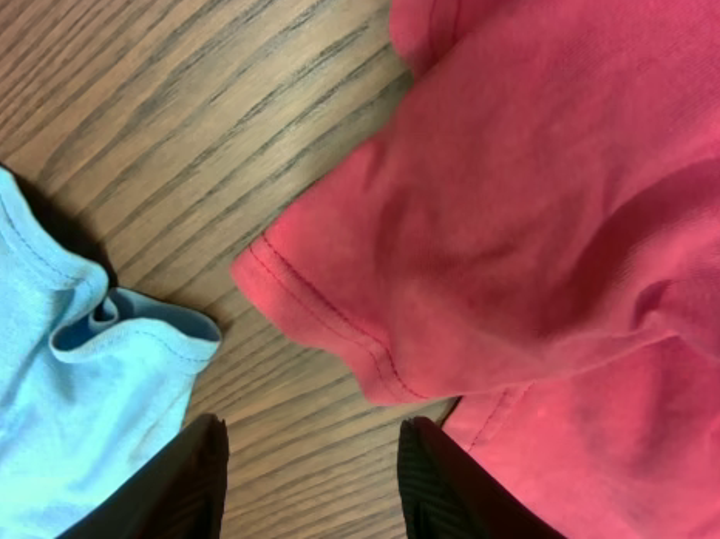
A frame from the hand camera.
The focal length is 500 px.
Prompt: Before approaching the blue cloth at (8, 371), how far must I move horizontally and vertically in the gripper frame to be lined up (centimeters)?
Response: left by 11.5 cm, then down by 4.6 cm

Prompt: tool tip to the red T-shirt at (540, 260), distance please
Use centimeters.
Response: 8.7 cm

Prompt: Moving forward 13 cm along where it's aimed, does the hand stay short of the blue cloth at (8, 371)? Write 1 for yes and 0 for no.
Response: 0

